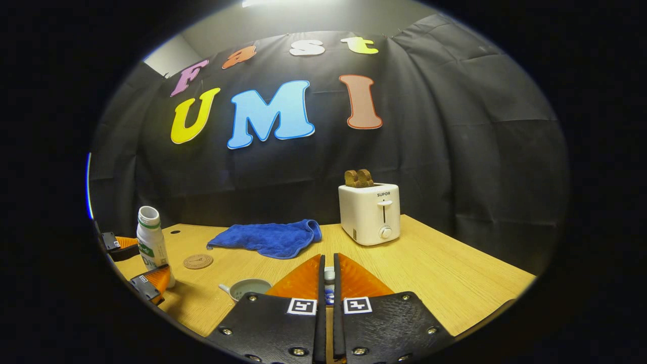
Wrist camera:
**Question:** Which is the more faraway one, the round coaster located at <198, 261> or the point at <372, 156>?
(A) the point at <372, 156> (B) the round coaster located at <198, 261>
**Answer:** (A) the point at <372, 156>

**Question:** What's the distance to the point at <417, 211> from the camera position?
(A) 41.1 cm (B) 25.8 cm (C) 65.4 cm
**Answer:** (C) 65.4 cm

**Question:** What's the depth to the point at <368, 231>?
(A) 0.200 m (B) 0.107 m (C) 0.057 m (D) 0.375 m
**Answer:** (D) 0.375 m

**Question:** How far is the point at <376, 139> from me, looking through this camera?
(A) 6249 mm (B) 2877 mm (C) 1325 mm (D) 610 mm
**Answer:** (D) 610 mm

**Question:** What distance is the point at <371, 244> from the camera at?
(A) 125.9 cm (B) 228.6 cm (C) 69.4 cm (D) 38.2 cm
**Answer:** (D) 38.2 cm

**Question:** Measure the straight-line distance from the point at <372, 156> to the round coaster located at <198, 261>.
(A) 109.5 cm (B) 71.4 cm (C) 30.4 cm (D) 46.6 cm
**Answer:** (B) 71.4 cm

